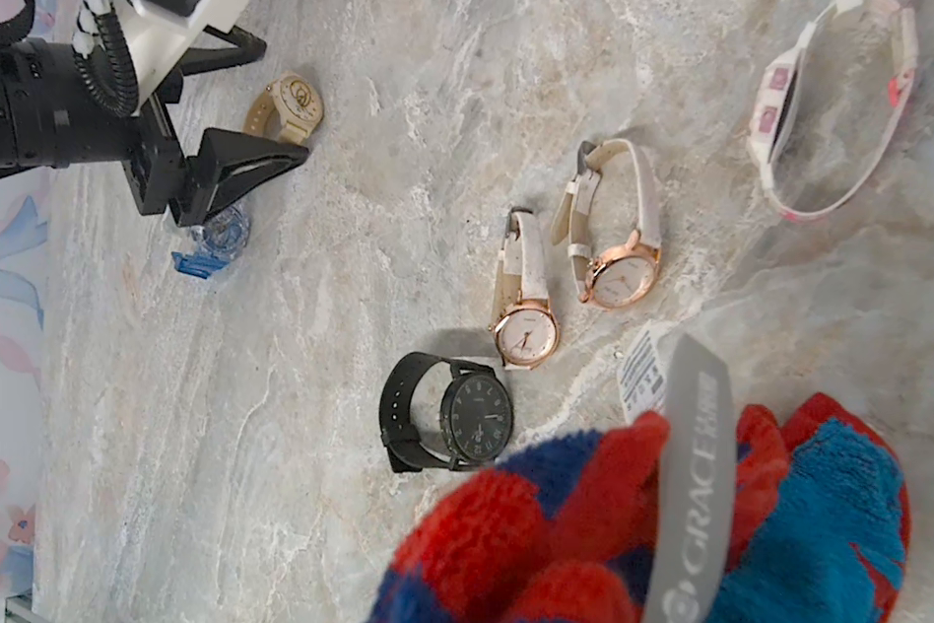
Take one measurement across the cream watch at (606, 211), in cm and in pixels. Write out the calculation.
Actual size: about 7.0 cm
Opposite edges: (606, 141), (606, 308)
Apparent size = 308 - 141 = 167 px
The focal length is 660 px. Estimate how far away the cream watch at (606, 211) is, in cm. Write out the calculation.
Distance = focal length * actual size / apparent size = 660 * 7.0 / 167 = 27.7 cm
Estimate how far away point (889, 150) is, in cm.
23.0
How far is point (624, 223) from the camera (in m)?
0.293
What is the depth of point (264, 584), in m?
0.443
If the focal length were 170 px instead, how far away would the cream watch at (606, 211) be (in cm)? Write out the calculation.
Distance = focal length * actual size / apparent size = 170 * 7.0 / 167 = 7.1 cm
